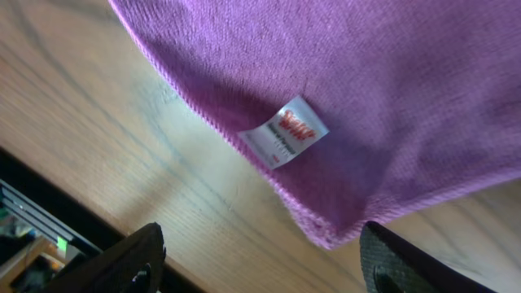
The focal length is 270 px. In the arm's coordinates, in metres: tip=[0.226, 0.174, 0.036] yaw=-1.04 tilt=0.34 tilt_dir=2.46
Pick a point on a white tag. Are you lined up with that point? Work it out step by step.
White tag: at (279, 139)
Where the gripper would land: (290, 163)
Offset right in the image ≈ -0.003 m
Offset up in the image ≈ 0.021 m
Image right, in the arm's axes = (cos(yaw), sin(yaw)) = (cos(-1.04), sin(-1.04)) = (0.506, -0.862)
Image up, in the arm's axes = (-sin(yaw), cos(yaw)) = (0.862, 0.506)
Move = offset right · image right + offset up · image up = -0.003 · (0.506, -0.862) + 0.021 · (0.862, 0.506) = (0.017, 0.013) m
Target = tip + move = (0.226, 0.174) + (0.017, 0.013) = (0.243, 0.187) m
Distance to move = √(0.017² + 0.013²) = 0.021 m
Lined up (within 0.02 m)? 0.021 ≥ 0.02, so no
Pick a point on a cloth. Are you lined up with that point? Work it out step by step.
Cloth: at (400, 67)
Where the gripper would land: (290, 163)
Offset right in the image ≈ 0.039 m
Offset up in the image ≈ 0.054 m
Image right, in the arm's axes = (cos(yaw), sin(yaw)) = (cos(-1.04), sin(-1.04)) = (0.506, -0.862)
Image up, in the arm's axes = (-sin(yaw), cos(yaw)) = (0.862, 0.506)
Move = offset right · image right + offset up · image up = 0.039 · (0.506, -0.862) + 0.054 · (0.862, 0.506) = (0.066, -0.006) m
Target = tip + move = (0.226, 0.174) + (0.066, -0.006) = (0.292, 0.168) m
Distance to move = √(0.066² + (-0.006)²) = 0.066 m
Lined up (within 0.02 m)? 0.066 ≥ 0.02, so no
